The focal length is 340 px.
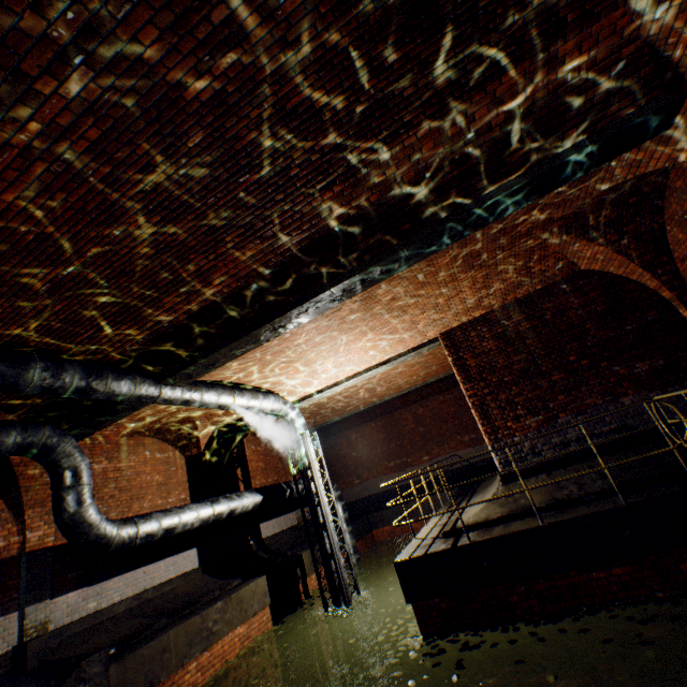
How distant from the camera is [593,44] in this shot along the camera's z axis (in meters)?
3.43

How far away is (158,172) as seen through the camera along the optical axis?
11.0 feet

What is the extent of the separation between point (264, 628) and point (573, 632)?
735 centimetres

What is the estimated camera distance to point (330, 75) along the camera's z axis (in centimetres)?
305

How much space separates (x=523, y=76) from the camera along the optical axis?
11.6 ft

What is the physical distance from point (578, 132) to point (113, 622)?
1254 centimetres

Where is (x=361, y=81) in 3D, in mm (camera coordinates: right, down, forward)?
(164, -2426, 3176)

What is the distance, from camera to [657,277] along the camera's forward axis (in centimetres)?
729

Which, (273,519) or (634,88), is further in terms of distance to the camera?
(273,519)

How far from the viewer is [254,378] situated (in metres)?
9.16

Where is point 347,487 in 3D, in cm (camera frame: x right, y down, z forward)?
(22, 831, 1978)

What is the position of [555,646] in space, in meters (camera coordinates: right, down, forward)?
(3.27, 4.68, 5.30)

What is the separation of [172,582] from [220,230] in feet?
33.3

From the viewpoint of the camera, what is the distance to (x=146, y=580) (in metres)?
9.09

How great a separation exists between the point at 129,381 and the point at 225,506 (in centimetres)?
465

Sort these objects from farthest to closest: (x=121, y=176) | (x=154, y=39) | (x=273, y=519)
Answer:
(x=273, y=519), (x=121, y=176), (x=154, y=39)

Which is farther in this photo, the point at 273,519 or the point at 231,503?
the point at 273,519

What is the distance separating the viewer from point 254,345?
6.30 metres

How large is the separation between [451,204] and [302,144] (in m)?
2.20

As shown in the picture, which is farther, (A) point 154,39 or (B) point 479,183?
(B) point 479,183

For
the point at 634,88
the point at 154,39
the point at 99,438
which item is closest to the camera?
the point at 154,39

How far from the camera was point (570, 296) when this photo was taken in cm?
827

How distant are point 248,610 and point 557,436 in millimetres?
8661
